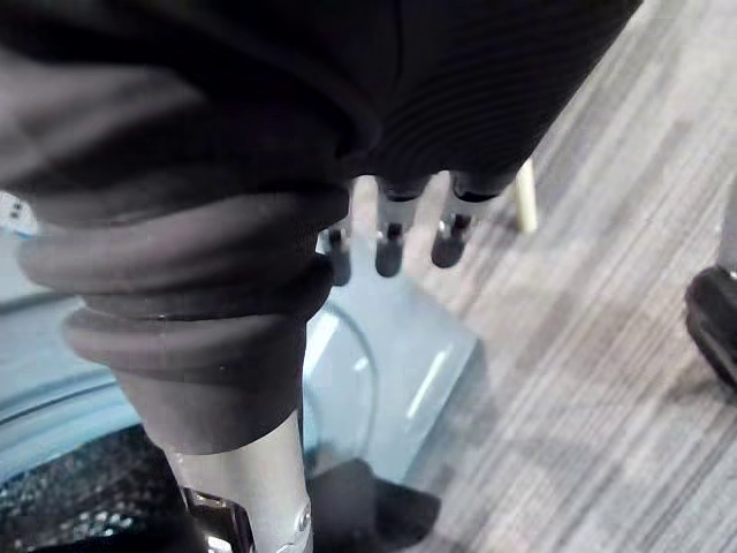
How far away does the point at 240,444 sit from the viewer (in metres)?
0.077

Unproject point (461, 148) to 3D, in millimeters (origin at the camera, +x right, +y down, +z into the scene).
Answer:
(24, -34, 82)

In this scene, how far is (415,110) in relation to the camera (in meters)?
0.065

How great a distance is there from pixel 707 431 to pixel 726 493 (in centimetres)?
7.4

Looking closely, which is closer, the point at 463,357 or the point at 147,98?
the point at 147,98

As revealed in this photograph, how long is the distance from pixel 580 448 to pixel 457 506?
0.203 meters

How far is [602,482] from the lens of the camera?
0.465m

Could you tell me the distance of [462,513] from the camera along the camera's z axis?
53.8 cm

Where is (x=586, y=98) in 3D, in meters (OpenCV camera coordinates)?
(0.348, -0.294, 0.531)

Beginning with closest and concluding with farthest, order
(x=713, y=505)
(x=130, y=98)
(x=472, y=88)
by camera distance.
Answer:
(x=130, y=98) → (x=472, y=88) → (x=713, y=505)

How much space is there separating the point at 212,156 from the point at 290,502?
0.091 m

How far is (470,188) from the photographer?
0.111 m

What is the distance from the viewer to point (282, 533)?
0.098 m

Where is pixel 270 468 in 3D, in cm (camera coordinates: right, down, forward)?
(-2.2, 4.4, 8.6)

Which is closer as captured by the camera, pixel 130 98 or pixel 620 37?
pixel 130 98

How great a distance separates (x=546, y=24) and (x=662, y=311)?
55.7 cm

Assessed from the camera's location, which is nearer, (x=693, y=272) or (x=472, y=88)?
(x=472, y=88)

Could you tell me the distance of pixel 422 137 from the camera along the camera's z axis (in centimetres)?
7.5

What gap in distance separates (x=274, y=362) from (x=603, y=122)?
0.645 metres

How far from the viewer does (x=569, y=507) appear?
478 mm

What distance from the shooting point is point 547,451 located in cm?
49.9

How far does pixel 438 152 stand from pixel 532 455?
557 millimetres

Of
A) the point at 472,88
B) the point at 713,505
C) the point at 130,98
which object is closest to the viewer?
the point at 130,98
